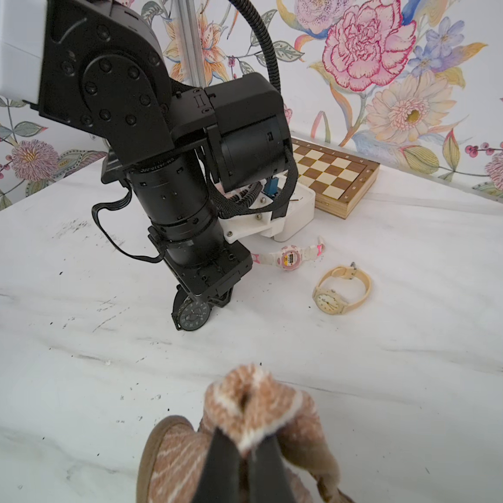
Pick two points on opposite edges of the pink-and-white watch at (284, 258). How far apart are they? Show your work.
Real size ≈ 8.7 cm
Edge pixels: (262, 264), (324, 249)
Size in the image = √((324 − 262)² + (264 − 249)²) = 64 px
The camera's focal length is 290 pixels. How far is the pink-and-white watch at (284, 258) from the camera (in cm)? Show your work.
Depth = focal length × real size / size in the image = 290 × 8.7 / 64 = 39.4 cm
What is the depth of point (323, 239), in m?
0.432
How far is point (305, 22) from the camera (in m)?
0.561
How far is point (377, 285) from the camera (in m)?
0.368
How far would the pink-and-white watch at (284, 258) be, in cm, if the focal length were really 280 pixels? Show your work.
Depth = focal length × real size / size in the image = 280 × 8.7 / 64 = 38.1 cm
